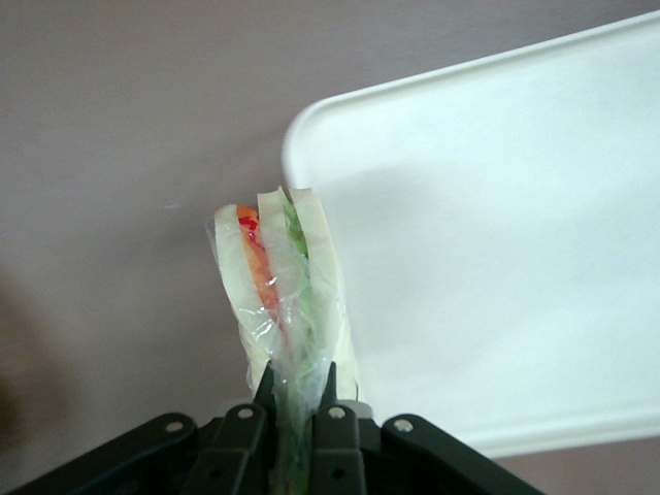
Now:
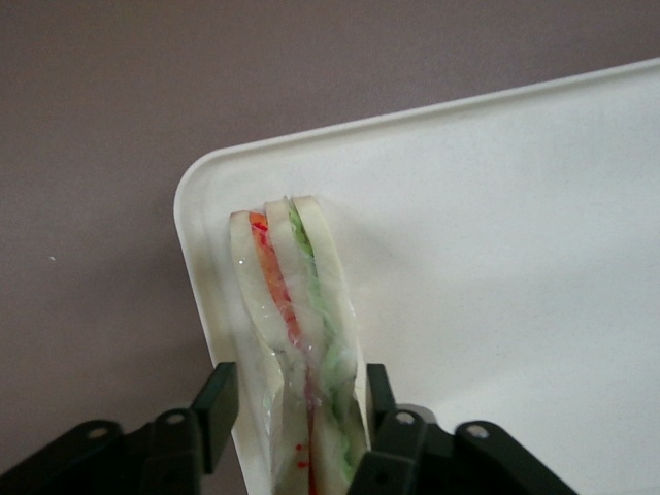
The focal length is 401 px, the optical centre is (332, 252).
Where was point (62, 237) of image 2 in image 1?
[178, 188]
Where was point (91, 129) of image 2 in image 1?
[201, 87]
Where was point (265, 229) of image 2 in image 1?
moved
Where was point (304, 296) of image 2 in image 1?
moved
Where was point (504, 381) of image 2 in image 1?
[575, 302]
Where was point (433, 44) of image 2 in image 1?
out of view
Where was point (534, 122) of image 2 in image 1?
[618, 58]
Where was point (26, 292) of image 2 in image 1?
[148, 238]
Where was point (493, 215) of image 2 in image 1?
[572, 151]
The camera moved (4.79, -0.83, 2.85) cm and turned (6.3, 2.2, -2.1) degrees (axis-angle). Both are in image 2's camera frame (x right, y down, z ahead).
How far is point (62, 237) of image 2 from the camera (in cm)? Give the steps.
Match in image 1: (178, 188)
Lens distortion: small
With the camera's turn undone = (178, 188) rotated by (-6.3, -2.2, 2.1) degrees = (164, 226)
Shift in x = 164 - 62 = 102 px
Pixels from centre = 164 - 332 = -168 px
Depth = (focal length * move right - pixels from centre * move ahead) / shift = (401 * 4.79 - (-168) * 2.85) / 102 = (1920.79 - (-478.8)) / 102 = 2399.59 / 102 = 23.5 cm
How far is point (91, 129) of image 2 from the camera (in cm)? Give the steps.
Match in image 1: (201, 87)
Lens distortion: small
With the camera's turn undone = (201, 87) rotated by (-6.3, -2.2, 2.1) degrees = (194, 130)
Shift in x = 194 - 91 = 103 px
Pixels from centre = 194 - 332 = -138 px
Depth = (focal length * move right - pixels from centre * move ahead) / shift = (401 * 4.79 - (-138) * 2.85) / 103 = (1920.79 - (-393.3)) / 103 = 2314.09 / 103 = 22.5 cm
